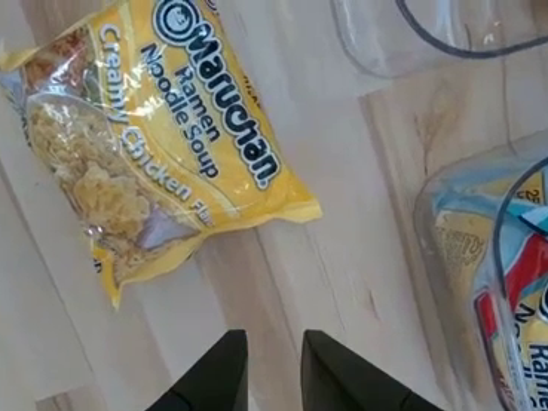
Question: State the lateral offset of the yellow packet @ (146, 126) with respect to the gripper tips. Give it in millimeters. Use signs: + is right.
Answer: -51

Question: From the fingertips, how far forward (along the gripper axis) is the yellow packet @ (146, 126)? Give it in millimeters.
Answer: 147

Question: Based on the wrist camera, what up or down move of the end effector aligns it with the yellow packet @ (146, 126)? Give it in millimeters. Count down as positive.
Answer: -40

